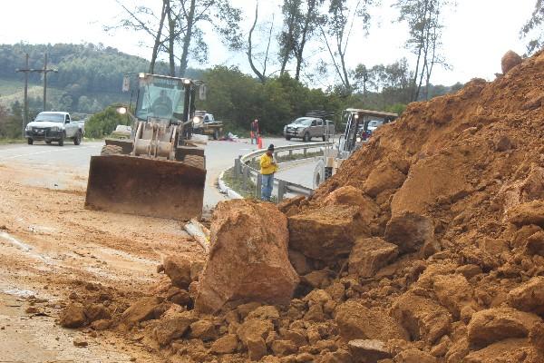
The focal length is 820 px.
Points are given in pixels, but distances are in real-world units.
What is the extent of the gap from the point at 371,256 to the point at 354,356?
1473 mm

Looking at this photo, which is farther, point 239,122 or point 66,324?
point 239,122

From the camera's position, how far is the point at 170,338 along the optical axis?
7664mm

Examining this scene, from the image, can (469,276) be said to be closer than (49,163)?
Yes

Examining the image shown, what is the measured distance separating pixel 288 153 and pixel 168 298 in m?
33.7

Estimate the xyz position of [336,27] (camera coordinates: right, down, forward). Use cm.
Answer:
(591, -1402, 7488)

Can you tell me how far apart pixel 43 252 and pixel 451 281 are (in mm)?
6979

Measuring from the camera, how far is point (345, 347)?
664cm

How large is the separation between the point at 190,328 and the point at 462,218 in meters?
2.84

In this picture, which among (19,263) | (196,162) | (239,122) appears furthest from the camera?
(239,122)

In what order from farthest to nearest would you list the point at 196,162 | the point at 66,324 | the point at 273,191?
the point at 273,191 → the point at 196,162 → the point at 66,324

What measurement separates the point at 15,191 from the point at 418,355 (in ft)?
49.3

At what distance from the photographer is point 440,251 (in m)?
7.46

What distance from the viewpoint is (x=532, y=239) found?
21.2 feet

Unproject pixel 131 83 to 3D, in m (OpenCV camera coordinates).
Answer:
(-3.36, -2.32, 19.55)

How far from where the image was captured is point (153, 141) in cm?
1902

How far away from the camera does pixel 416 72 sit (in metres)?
65.8

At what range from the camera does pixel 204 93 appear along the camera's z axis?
1942 centimetres

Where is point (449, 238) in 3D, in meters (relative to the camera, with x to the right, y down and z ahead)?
(1.68, 0.54, 7.77)

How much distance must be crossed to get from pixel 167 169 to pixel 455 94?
7.61 m

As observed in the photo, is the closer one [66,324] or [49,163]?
[66,324]

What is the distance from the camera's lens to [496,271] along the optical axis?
21.5 feet

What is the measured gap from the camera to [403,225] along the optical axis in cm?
793
